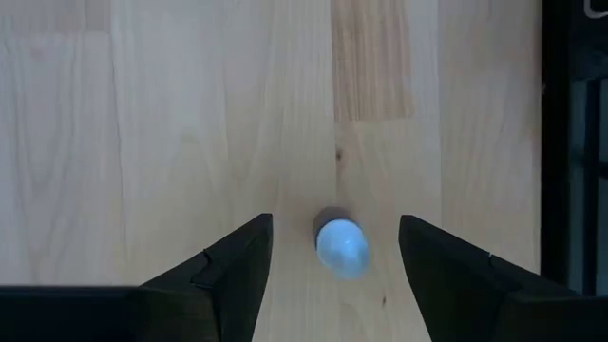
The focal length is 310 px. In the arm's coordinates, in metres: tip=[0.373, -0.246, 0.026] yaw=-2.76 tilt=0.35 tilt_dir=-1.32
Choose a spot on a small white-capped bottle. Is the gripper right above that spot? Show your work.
Small white-capped bottle: pixel (341, 244)
Spot straight below the gripper: (335, 227)
Error right in the picture: about 0.001 m
Error up in the picture: about -0.004 m
Picture right, in the arm's axes = (cos(yaw), sin(yaw)) = (cos(-2.76), sin(-2.76)) = (-0.928, -0.372)
Picture up, in the arm's axes = (-sin(yaw), cos(yaw)) = (0.372, -0.928)
Move = error right * picture right + error up * picture up = 0.001 * (-0.928, -0.372) + (-0.004) * (0.372, -0.928) = (-0.002, 0.003) m
Target = tip + move = (0.373, -0.246) + (-0.002, 0.003) = (0.371, -0.243) m
Length of the move = sqrt((-0.002)^2 + 0.003^2) = 0.004 m
Lined up (within 0.02 m)? 0.004 < 0.02, so yes
